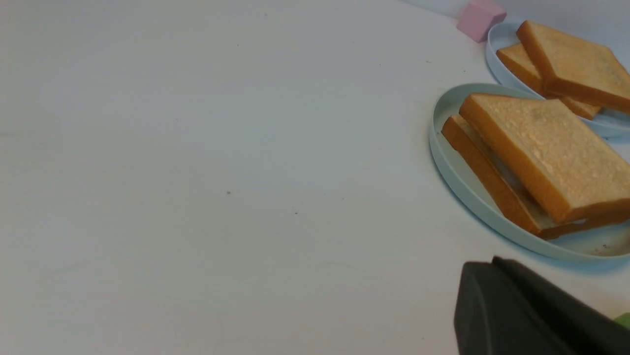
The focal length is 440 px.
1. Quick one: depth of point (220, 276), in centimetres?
About 22.4 centimetres.
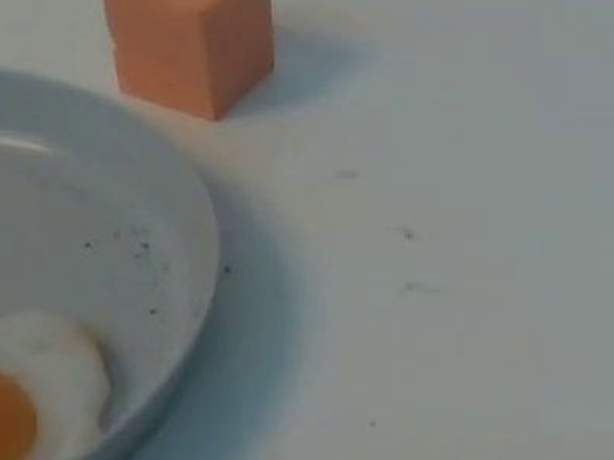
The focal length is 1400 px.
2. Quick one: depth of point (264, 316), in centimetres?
About 34.9 centimetres.
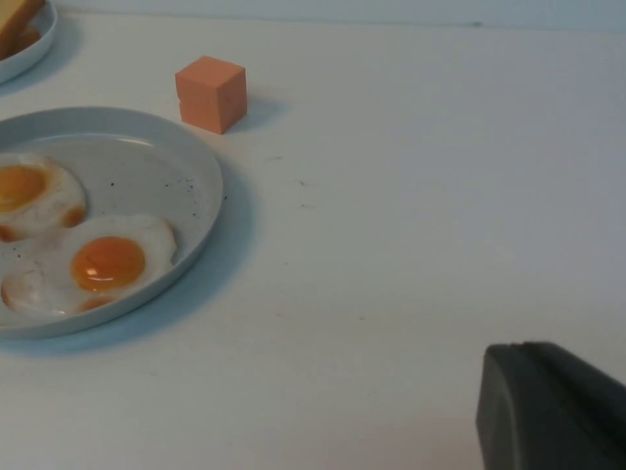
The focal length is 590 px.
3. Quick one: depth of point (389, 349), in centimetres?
About 28.1 centimetres.
